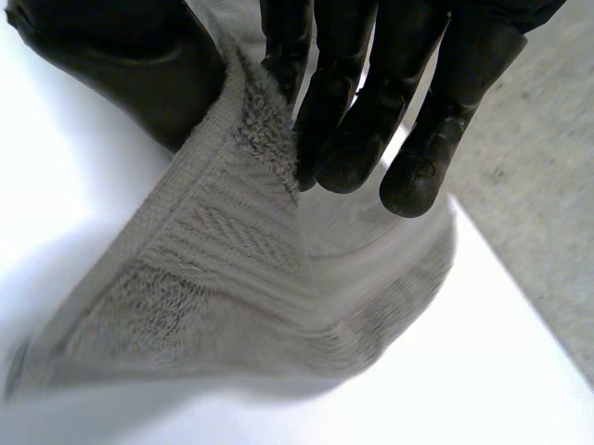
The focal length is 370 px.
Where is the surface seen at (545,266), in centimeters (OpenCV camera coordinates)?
(37.5, 7.0, 54.1)

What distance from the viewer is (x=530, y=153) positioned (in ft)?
1.775

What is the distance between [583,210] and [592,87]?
16.7 centimetres

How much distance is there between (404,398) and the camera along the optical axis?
0.311 metres

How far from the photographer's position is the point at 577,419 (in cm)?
43.8

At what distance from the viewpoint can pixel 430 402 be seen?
0.322m

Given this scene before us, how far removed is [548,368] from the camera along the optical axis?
46.7cm

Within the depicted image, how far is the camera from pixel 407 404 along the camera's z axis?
310 mm

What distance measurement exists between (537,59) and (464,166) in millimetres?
178

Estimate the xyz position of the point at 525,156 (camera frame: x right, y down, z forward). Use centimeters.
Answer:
(34.9, -9.5, 54.5)

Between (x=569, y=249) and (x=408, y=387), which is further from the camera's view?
(x=569, y=249)

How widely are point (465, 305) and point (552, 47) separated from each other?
39.1cm

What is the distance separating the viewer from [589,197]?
1.644 ft

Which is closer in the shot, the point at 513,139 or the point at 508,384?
the point at 508,384

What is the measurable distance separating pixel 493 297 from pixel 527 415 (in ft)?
0.484

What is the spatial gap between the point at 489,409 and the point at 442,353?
69 mm

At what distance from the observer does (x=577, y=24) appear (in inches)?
19.46

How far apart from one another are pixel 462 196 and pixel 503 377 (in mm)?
303

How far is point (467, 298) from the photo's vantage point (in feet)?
1.462

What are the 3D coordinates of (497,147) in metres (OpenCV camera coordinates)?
(0.319, -0.112, 0.567)
